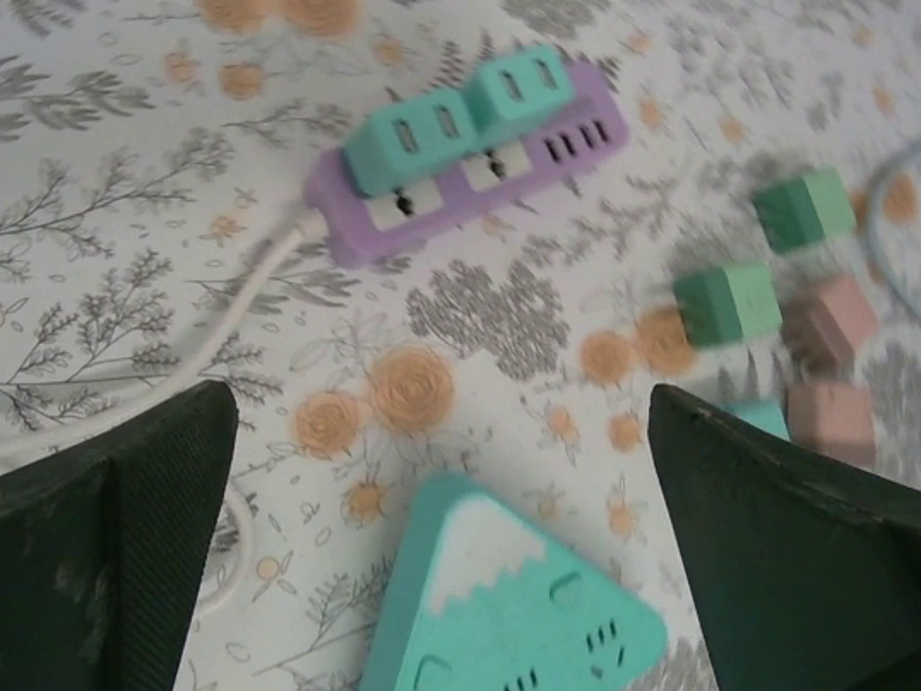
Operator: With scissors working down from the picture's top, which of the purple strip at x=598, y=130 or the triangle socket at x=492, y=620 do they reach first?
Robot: the purple strip
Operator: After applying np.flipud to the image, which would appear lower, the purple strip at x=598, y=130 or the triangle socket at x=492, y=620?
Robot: the purple strip
